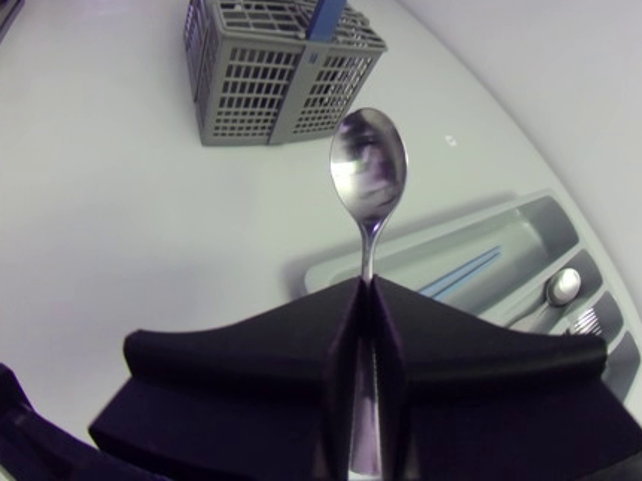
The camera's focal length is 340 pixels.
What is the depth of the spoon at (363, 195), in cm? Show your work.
True size ≈ 2.1 cm
Edge pixels: (342, 202), (404, 184)
Size in the image = √((404 - 342)² + (202 - 184)²) = 65 px
Distance = focal length · true size / size in the image = 340 · 2.1 / 65 = 11.0 cm
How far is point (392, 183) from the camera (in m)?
0.108
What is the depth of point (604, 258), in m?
0.510
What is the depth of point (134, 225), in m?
0.206
